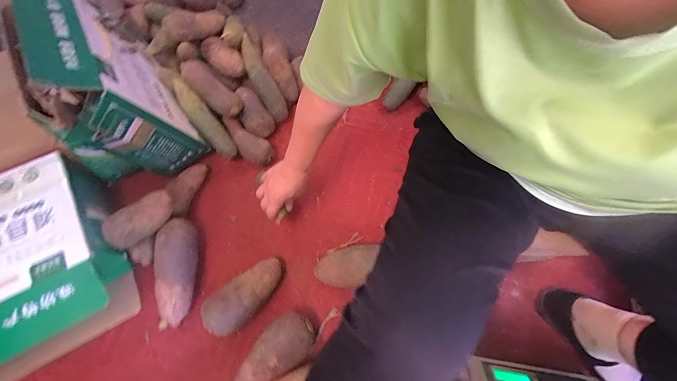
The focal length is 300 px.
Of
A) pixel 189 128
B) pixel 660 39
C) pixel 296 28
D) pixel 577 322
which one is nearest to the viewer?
pixel 660 39

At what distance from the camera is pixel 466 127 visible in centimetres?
27.9

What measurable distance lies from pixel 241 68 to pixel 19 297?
0.648 metres

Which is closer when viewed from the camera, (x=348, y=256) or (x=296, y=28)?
(x=348, y=256)

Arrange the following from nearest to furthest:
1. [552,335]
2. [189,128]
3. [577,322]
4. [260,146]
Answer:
[577,322], [552,335], [189,128], [260,146]

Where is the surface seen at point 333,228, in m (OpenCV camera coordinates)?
(-0.012, 0.087, 0.703)

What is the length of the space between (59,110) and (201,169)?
0.888ft

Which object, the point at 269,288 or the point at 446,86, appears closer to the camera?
the point at 446,86

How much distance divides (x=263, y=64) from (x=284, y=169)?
1.183 feet

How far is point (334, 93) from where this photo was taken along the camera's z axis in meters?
0.378

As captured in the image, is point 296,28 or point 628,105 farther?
point 296,28

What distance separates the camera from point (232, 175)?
30.03 inches

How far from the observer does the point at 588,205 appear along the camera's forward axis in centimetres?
31.5

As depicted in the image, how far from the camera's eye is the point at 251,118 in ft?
2.583

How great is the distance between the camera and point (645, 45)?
0.507ft

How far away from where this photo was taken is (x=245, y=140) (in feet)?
2.559

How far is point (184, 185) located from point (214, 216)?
0.321 feet

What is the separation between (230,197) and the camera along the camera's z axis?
74.2 cm

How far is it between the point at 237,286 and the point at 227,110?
1.400 feet

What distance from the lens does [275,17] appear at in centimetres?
102.7

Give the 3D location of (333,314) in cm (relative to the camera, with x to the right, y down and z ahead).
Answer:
(-0.9, 24.8, 60.7)

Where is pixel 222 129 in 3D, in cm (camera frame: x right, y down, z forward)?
(-29.0, -15.3, 75.8)

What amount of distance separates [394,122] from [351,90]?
497 mm
